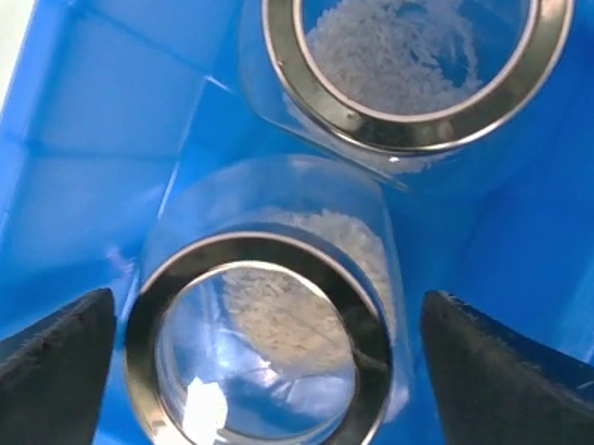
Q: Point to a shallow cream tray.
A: No shallow cream tray in view.
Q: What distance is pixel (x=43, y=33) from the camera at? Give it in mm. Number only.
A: 136
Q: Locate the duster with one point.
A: Not found.
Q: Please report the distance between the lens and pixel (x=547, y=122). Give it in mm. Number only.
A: 190
